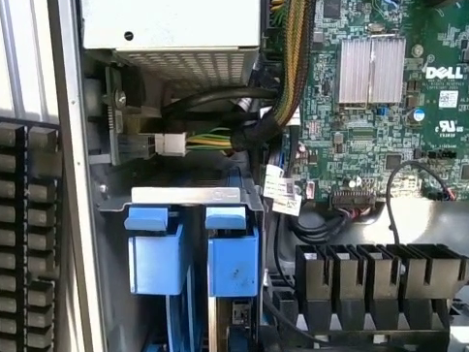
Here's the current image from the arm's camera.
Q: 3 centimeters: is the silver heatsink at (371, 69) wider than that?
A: Yep.
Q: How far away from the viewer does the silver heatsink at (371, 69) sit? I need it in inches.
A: About 10 inches.
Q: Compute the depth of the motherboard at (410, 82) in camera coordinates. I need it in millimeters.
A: About 274 millimeters.
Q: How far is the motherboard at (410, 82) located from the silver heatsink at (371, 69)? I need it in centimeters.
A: About 3 centimeters.
